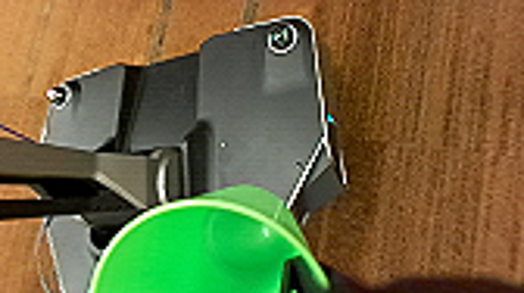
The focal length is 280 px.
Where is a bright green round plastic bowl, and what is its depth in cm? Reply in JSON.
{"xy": [210, 244], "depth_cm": 17.4}
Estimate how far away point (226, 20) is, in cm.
87.8
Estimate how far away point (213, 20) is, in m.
0.895
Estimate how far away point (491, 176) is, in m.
0.594
